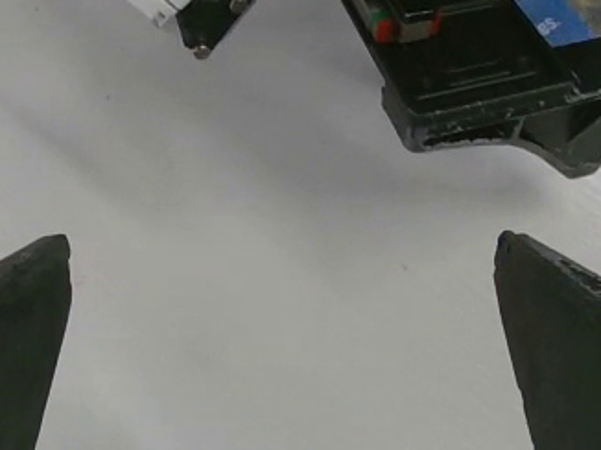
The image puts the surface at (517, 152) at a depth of 33.2 cm.
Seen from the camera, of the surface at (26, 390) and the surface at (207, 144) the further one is the surface at (207, 144).
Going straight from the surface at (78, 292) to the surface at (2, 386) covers 25.2 cm.
